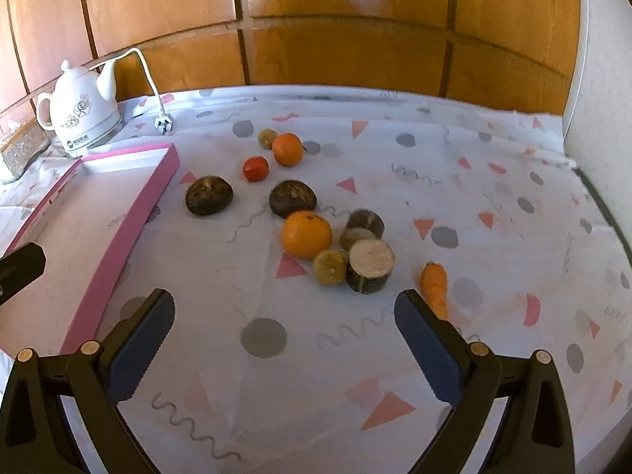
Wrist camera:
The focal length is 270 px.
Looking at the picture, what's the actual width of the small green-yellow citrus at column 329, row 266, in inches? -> Approximately 0.9 in
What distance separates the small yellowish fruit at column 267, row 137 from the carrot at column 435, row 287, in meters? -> Approximately 0.264 m
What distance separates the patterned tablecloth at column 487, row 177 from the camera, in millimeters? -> Approximately 284 mm
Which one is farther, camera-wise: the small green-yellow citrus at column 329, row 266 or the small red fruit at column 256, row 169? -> The small red fruit
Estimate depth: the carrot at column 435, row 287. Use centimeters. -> Approximately 17.0 cm
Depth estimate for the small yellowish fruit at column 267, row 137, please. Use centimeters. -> Approximately 34.1 cm
